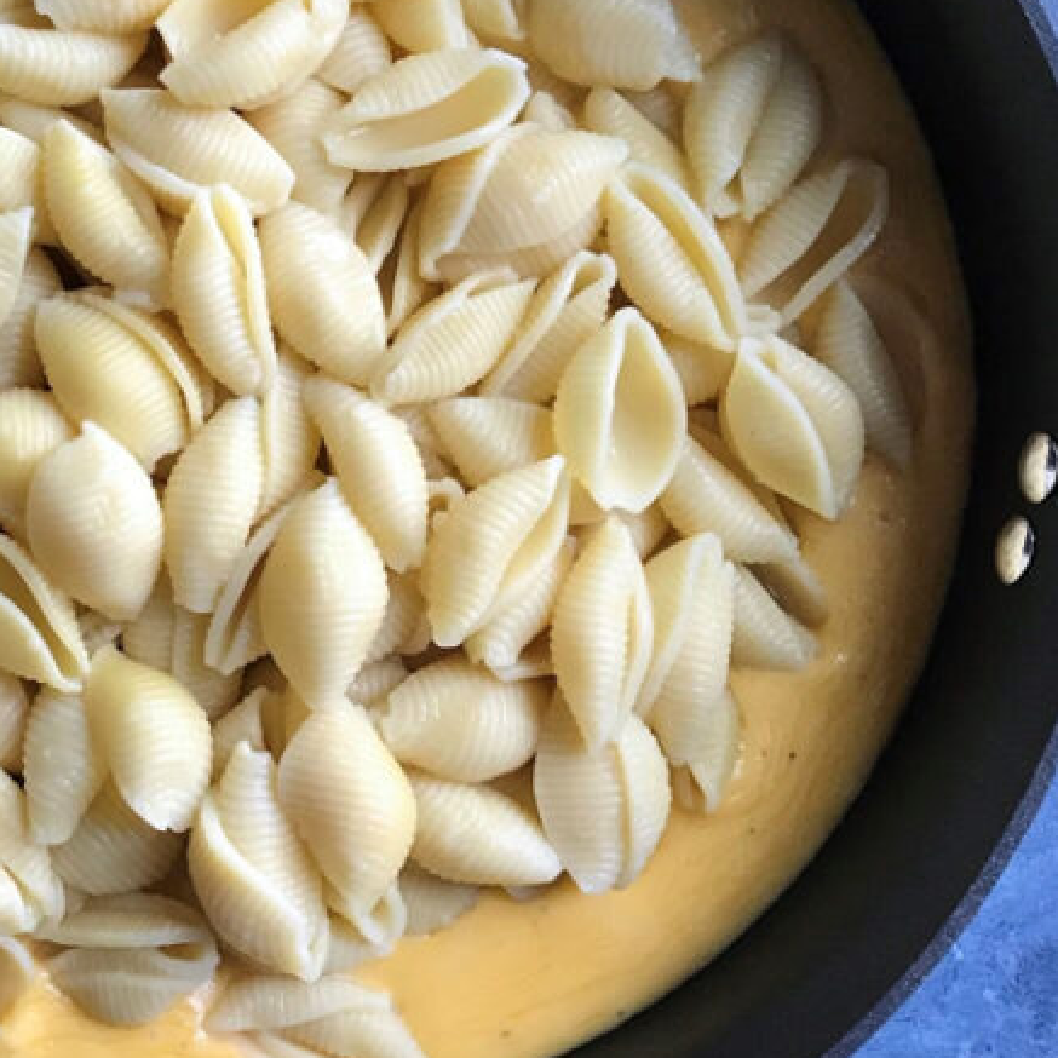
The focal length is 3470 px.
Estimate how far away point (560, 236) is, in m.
0.619
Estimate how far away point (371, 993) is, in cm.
62.3
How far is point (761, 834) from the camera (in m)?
0.641
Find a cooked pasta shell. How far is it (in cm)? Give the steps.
Pixel: (257, 872)
Endpoints: (228, 754), (291, 974)
Span in pixels = sqrt((291 - 228)^2 + (974 - 754)^2) = 229 px
Physical span ≈ 4.0 cm
Depth = focal length * physical span / span in pixels = 3470 * 4.0 / 229 = 60.6 cm
